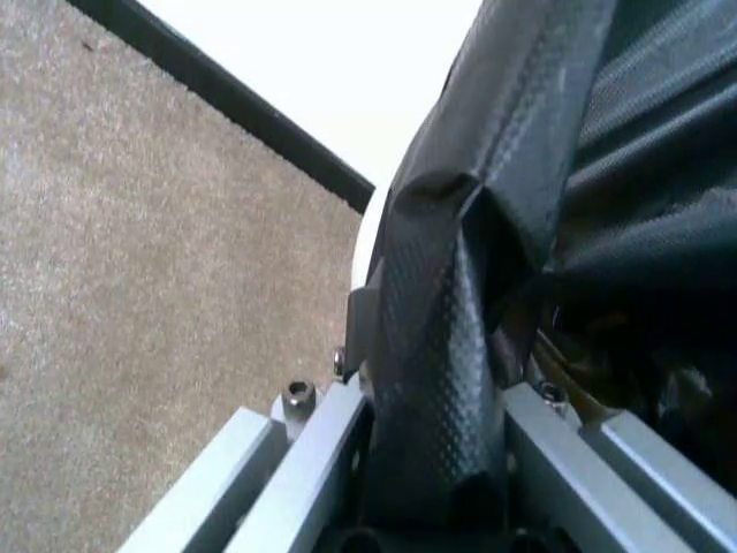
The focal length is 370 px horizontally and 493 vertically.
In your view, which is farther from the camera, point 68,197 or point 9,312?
point 68,197

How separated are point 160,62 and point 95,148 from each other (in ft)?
0.392

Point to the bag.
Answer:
[461, 334]

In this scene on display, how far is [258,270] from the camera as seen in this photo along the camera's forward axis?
19.30 inches

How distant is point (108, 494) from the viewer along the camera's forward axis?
1.107 ft

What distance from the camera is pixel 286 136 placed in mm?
531

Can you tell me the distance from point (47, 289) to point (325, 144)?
1.144ft

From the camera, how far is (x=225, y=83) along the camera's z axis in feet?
1.561

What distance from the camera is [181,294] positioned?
42.1 cm

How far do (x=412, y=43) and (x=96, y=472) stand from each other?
1.489ft

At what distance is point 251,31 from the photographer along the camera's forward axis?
42.7 cm

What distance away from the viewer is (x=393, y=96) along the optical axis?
1.535ft

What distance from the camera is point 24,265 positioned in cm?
33.7

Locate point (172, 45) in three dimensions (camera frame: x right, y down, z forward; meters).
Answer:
(-0.238, -0.211, 0.443)

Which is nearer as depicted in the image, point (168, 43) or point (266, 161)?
point (168, 43)

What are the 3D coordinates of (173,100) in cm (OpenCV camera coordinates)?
(-24.8, -16.9, 46.4)
